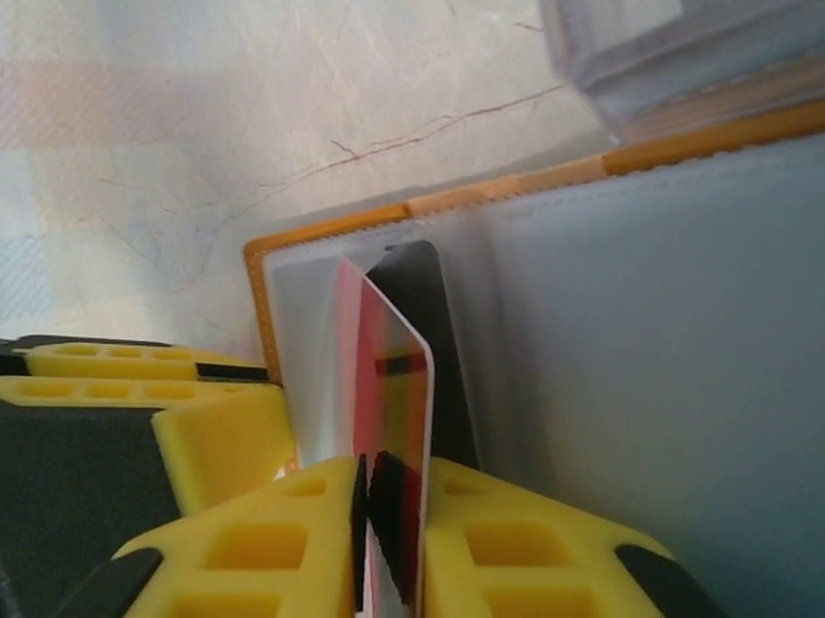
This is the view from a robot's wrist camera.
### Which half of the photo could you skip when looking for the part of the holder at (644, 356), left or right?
Left.

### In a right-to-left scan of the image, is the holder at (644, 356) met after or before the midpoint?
Before.

